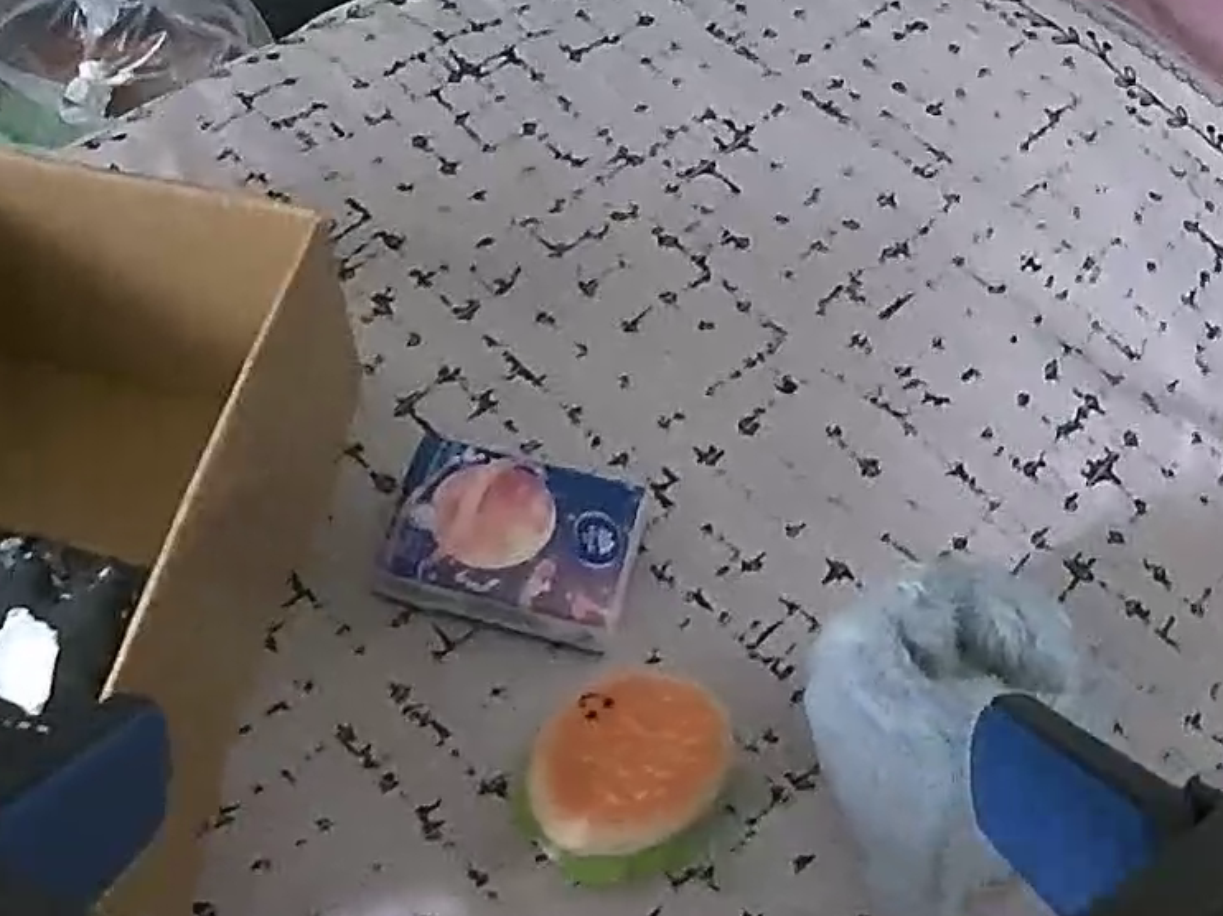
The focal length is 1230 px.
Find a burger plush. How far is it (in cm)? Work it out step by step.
Position in the image: (632, 776)
Edges: (547, 850), (715, 699)
Size in the image = sqrt((715 - 547)^2 + (850 - 699)^2) = 226 px
Physical size ≈ 5.9 cm
Distance from the camera = focal length * physical size / size in the image = 1230 * 5.9 / 226 = 32.1 cm
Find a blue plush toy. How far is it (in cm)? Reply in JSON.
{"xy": [937, 715], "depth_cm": 27.1}
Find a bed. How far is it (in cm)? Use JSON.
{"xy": [920, 172], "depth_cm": 48.8}
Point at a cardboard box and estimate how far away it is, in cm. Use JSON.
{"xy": [195, 501], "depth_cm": 26.4}
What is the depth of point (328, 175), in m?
0.455
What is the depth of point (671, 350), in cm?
42.8
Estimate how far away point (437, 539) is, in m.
0.352
